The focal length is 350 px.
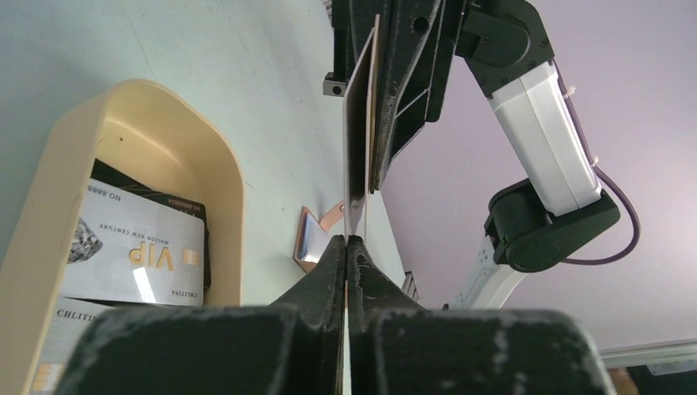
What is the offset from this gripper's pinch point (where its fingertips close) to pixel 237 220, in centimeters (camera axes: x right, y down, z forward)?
(-7.1, -0.4, 7.9)

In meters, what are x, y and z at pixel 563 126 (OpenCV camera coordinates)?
(0.189, -0.064, 0.310)

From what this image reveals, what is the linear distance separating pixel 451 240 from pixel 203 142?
2.581 ft

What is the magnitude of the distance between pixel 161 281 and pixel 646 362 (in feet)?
3.15

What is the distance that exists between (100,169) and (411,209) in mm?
813

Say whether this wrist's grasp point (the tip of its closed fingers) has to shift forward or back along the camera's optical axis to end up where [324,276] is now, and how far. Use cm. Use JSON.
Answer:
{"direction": "back", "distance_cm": 5.4}

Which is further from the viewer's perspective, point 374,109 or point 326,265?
point 374,109

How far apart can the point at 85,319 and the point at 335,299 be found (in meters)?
0.12

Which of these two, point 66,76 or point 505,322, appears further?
point 66,76

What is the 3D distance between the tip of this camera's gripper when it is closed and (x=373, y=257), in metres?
0.52

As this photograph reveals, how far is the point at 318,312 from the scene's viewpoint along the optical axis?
0.235 feet

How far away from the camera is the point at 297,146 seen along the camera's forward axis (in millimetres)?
465

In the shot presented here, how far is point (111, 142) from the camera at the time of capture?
19.8 centimetres

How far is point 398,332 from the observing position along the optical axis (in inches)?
1.26

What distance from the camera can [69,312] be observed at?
135mm

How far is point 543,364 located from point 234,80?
377mm

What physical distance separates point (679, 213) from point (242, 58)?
937mm

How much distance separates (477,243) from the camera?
2.946 ft

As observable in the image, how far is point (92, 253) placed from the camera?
0.502 ft

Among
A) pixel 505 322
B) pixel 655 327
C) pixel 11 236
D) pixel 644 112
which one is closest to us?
pixel 505 322

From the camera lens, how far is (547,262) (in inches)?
15.77

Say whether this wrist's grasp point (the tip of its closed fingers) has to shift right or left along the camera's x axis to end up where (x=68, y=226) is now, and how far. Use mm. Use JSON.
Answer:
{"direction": "left", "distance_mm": 102}

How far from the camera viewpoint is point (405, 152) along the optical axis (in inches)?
36.05

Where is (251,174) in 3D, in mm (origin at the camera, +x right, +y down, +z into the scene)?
(-95, -24, 338)

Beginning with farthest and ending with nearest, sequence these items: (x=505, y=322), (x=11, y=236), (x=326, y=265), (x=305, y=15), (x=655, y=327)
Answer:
(x=655, y=327) → (x=305, y=15) → (x=11, y=236) → (x=326, y=265) → (x=505, y=322)

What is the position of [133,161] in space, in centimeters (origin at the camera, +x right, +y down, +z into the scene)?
(-12.9, -2.2, 20.8)
